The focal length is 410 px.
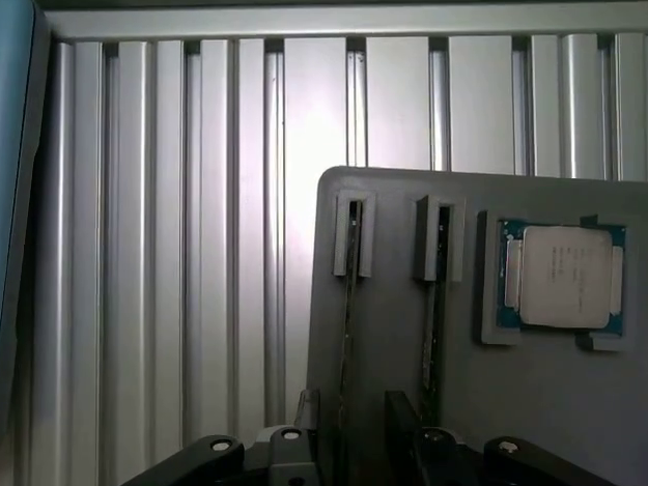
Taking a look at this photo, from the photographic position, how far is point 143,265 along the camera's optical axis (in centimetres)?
19.6

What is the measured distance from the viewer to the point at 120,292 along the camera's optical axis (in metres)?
0.196

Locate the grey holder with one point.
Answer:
(384, 224)

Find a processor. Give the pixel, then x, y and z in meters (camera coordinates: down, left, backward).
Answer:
[560,278], at (0.015, -0.099, -0.169)

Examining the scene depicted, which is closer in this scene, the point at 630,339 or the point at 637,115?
the point at 630,339

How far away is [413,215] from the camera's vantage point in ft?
0.608

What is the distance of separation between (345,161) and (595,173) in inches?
4.67

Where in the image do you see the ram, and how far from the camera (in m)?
(348, 308), 0.179 m

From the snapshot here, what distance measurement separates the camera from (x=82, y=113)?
0.656 ft

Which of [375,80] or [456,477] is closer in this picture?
[456,477]

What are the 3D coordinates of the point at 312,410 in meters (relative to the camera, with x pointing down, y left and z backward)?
(0.050, 0.003, -0.121)

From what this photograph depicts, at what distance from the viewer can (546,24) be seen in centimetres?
19.8

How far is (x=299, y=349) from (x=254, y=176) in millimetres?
85

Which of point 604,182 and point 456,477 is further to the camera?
point 604,182

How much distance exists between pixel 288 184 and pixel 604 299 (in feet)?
0.481

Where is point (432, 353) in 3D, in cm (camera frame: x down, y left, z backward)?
(4.9, -4.8, -17.9)

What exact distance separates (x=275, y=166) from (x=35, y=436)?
0.573 feet

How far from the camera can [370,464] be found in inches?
7.06

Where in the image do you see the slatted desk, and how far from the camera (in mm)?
(197,255), 197 mm

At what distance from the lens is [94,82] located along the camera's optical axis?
0.658ft

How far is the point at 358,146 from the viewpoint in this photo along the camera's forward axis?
0.198 meters
